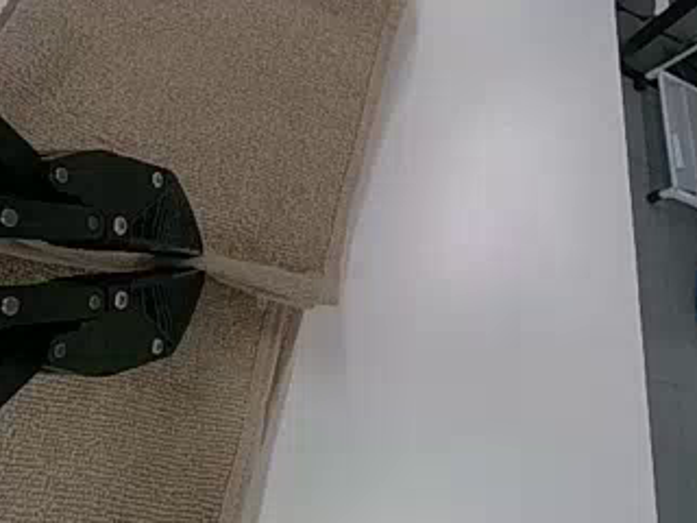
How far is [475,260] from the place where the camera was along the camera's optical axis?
28.2cm

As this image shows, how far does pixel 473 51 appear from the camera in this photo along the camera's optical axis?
33.6cm

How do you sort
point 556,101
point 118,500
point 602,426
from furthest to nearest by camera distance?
point 556,101, point 602,426, point 118,500

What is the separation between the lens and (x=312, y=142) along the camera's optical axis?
0.256 meters

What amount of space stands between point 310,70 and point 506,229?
0.504ft

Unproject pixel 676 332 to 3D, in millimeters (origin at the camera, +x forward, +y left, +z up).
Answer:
(1523, -1086, -234)

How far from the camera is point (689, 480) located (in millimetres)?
1365

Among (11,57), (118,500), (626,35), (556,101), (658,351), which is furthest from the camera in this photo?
(626,35)

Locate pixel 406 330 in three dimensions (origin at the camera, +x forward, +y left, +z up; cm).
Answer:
(25.3, -3.1, -3.7)

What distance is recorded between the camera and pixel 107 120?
0.224m

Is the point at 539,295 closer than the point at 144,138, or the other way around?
the point at 144,138

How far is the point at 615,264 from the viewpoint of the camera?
0.324 metres

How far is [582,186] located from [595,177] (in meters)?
0.018

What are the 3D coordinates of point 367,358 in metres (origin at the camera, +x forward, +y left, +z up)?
(0.240, -0.010, -0.049)

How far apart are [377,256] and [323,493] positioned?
0.120 meters

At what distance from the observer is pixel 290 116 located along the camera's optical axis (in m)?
0.257

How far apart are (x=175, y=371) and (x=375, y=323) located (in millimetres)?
100

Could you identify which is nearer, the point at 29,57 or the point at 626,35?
the point at 29,57

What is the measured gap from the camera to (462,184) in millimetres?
296

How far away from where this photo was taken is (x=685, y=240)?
167.3 cm

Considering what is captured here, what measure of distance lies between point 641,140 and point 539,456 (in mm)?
1896

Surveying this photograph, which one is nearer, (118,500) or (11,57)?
(118,500)

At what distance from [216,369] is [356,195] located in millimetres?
119
